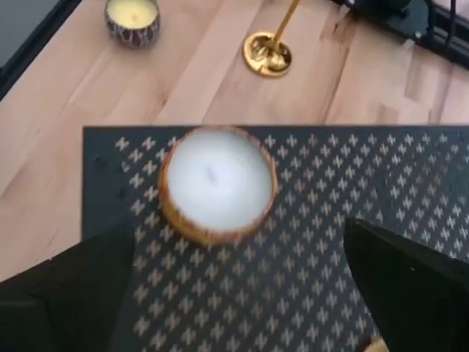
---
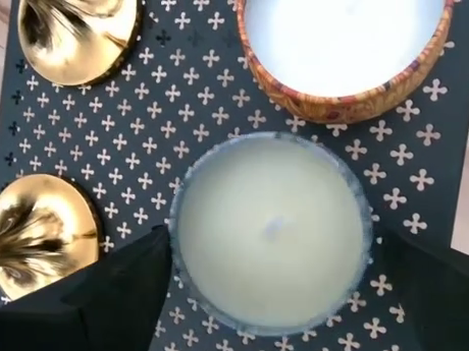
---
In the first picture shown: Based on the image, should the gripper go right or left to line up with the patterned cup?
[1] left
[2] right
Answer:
1
